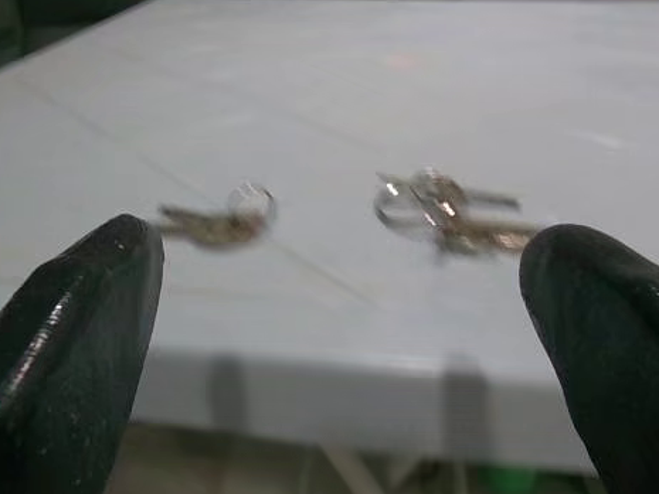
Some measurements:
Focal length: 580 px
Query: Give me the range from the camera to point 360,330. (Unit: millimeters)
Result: 213 millimeters
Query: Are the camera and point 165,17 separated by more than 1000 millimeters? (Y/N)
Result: N
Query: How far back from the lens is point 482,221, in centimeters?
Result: 27.2 centimeters
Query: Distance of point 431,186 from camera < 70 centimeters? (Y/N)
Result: Y
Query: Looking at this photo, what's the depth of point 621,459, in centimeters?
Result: 7.9 centimeters
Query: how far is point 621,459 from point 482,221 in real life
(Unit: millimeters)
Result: 199 millimeters
